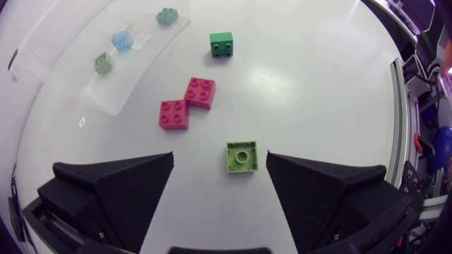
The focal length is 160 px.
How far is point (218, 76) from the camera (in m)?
0.22
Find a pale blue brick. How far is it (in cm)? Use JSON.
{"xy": [121, 40], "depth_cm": 23.3}
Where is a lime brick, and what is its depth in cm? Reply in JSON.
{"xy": [242, 155], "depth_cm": 16.4}
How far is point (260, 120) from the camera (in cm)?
19.1
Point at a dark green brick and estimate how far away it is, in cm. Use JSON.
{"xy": [222, 44], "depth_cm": 20.5}
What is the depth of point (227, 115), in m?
0.20
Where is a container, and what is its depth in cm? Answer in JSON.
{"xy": [141, 63], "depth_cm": 23.7}
